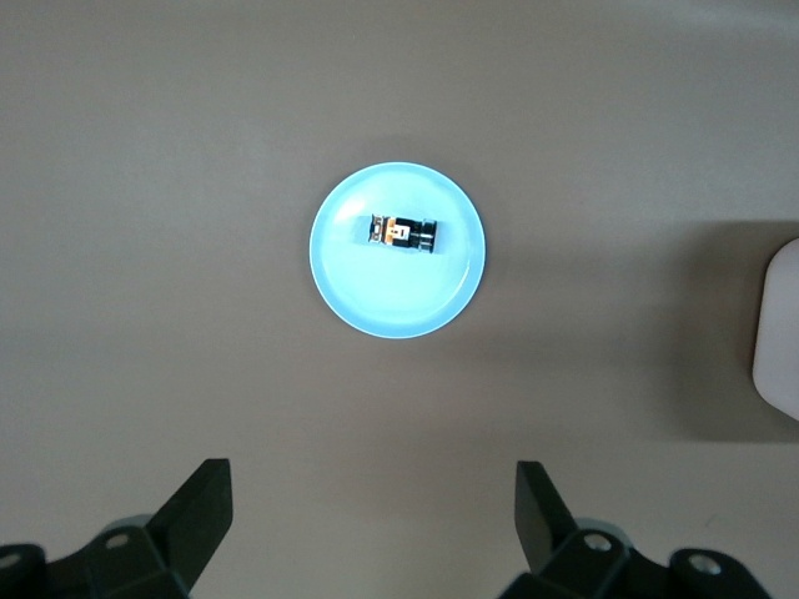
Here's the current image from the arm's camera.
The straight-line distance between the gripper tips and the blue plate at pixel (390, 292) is 37.7 centimeters.
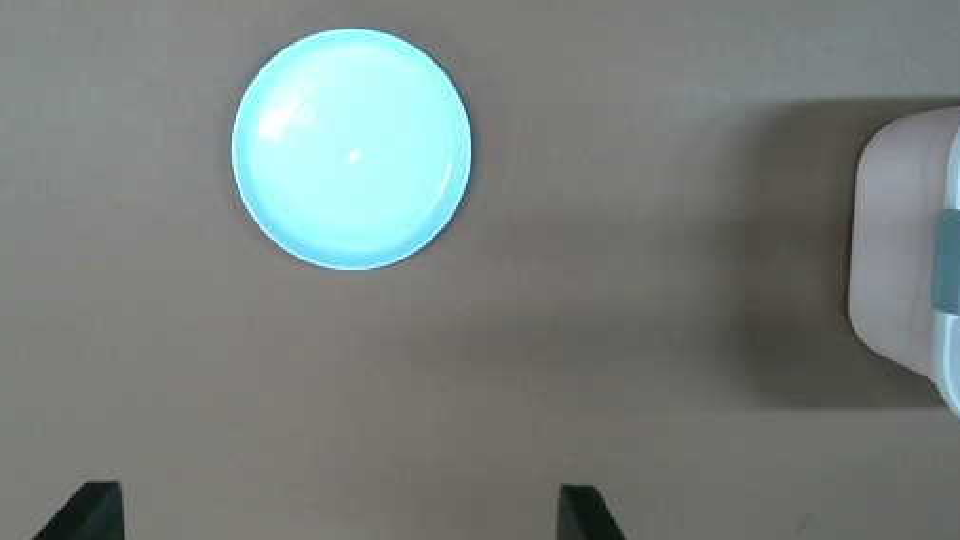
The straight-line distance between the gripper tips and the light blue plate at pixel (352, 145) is 44.2 centimeters.
